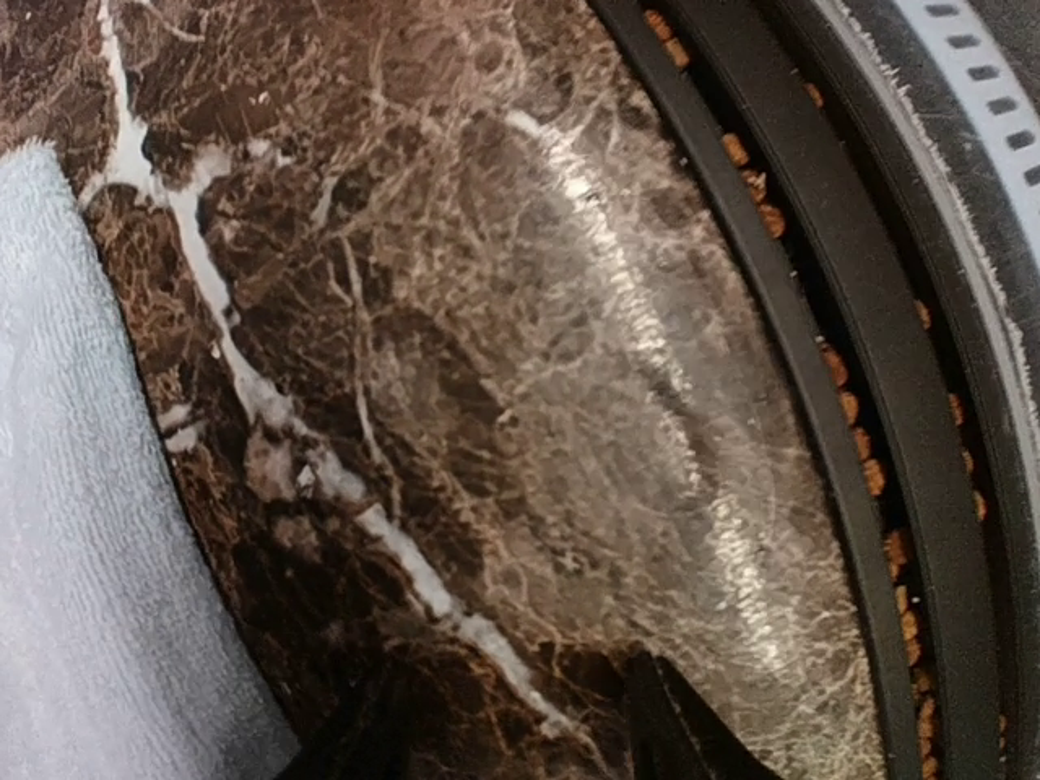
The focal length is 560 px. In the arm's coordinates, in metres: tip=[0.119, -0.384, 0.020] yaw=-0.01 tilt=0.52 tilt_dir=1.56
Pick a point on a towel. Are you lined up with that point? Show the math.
Towel: at (132, 681)
Where the gripper would land: (519, 681)
Offset right in the image ≈ -0.081 m
Offset up in the image ≈ -0.006 m
Image right, in the arm's axes = (cos(yaw), sin(yaw)) = (cos(-0.01), sin(-0.01)) = (1.000, -0.010)
Image up, in the arm's axes = (-sin(yaw), cos(yaw)) = (0.010, 1.000)
Move = offset right × image right + offset up × image up = -0.081 × (1.000, -0.010) + (-0.006) × (0.010, 1.000) = (-0.081, -0.005) m
Target = tip + move = (0.119, -0.384) + (-0.081, -0.005) = (0.038, -0.389) m
Distance to move = √((-0.081)² + (-0.005)²) = 0.081 m
Lined up (within 0.02 m)? 0.081 ≥ 0.02, so no
